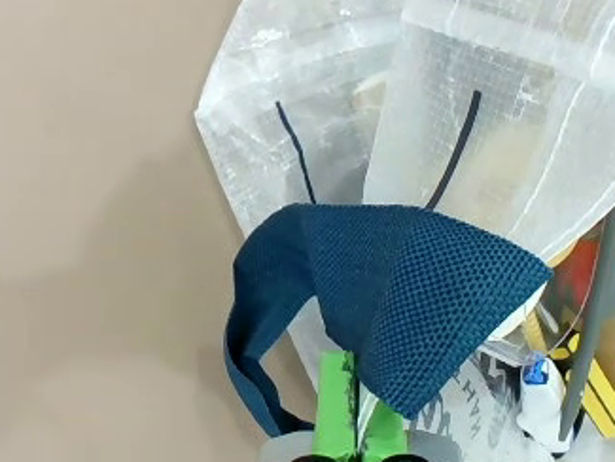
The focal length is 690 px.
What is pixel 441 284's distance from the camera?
0.136m

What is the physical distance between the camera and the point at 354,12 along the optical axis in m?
0.305

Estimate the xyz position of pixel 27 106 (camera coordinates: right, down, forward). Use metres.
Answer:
(-0.112, -0.049, 0.256)

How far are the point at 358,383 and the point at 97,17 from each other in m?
0.196

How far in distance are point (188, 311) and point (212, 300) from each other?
0.012m

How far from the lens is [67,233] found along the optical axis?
0.878ft

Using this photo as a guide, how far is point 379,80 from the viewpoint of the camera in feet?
1.023

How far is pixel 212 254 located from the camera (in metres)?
0.292

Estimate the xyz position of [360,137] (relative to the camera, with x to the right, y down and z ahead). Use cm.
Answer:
(2.4, -4.3, 31.2)

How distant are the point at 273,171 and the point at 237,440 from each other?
0.123 meters

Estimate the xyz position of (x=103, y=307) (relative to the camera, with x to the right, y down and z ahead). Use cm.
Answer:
(-8.5, 3.1, 27.6)

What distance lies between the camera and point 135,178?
0.906 ft

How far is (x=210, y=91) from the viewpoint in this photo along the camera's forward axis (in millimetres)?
284

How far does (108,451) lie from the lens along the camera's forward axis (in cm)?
28.2

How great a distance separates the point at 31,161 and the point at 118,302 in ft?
0.222

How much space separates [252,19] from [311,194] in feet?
0.267

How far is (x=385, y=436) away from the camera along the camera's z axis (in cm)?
12.6
